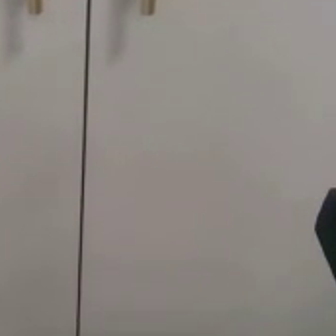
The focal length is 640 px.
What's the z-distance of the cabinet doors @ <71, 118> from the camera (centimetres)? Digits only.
51.7
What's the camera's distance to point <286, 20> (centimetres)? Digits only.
49.9
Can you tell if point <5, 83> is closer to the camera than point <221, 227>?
Yes.
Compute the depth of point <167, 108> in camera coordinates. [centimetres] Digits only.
52.6
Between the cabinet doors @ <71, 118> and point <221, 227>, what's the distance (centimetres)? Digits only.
18.7
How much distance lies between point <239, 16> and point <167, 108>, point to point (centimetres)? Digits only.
8.7
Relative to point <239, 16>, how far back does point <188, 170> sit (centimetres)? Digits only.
7.7
